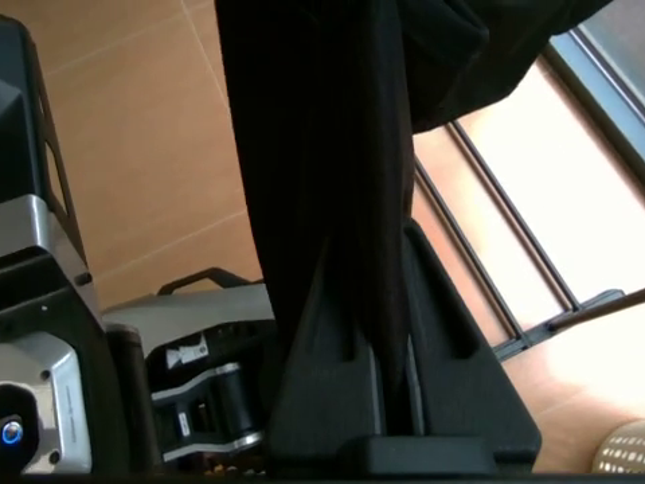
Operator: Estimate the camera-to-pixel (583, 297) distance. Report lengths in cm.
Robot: 102.2
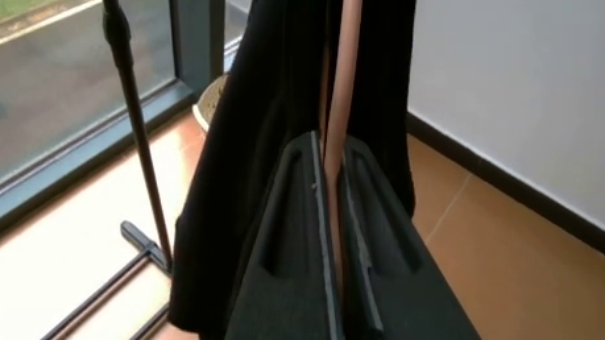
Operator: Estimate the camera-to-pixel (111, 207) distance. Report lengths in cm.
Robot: 127.1
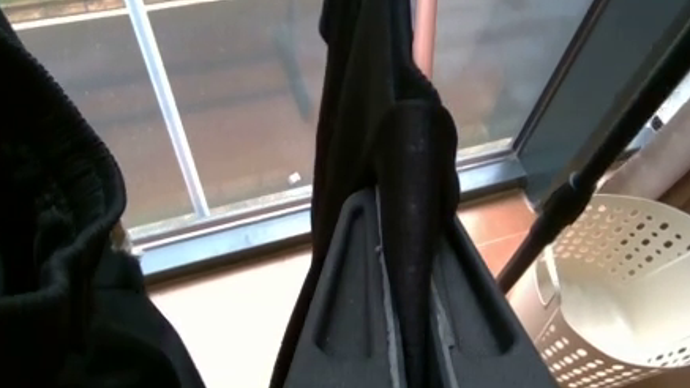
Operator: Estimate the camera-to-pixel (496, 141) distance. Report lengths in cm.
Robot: 140.5
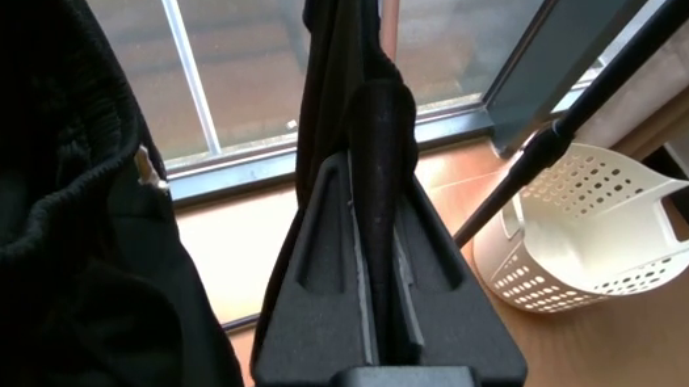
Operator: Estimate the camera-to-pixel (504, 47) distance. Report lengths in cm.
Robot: 119.3
